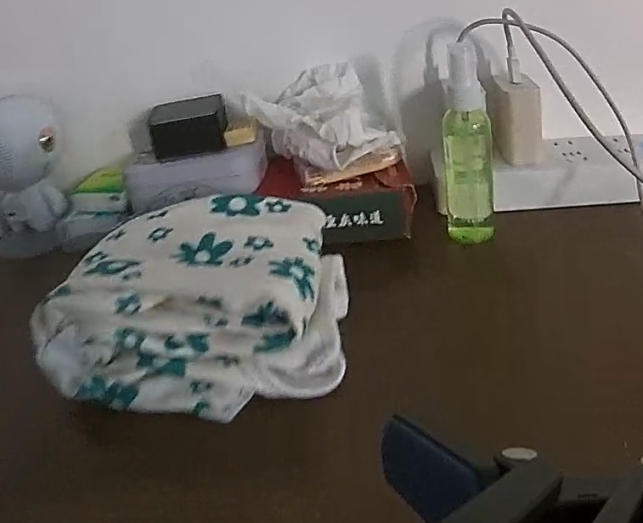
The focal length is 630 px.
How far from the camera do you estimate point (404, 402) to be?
28.7 centimetres

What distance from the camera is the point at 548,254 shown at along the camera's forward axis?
38.7 cm

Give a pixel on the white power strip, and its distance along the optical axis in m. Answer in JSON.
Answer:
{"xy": [601, 175], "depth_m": 0.432}

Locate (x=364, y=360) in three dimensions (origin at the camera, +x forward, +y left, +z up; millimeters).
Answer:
(319, -23, -49)

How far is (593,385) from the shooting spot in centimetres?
27.8

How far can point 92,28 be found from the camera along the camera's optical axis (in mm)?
474

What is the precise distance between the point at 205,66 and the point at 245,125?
67mm

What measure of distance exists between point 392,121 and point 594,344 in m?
0.255

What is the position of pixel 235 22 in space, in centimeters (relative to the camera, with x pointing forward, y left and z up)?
(46.7, 6.1, 18.6)

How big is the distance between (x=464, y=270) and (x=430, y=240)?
44 millimetres

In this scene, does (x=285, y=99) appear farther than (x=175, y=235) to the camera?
Yes

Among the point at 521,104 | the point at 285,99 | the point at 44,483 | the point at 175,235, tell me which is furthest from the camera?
the point at 285,99

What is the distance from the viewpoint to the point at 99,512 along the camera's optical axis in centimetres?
24.1

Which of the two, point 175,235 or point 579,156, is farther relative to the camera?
point 579,156

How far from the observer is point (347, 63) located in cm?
47.0

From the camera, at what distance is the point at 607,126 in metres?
0.465

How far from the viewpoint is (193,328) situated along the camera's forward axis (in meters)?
0.294

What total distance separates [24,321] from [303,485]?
0.246 m
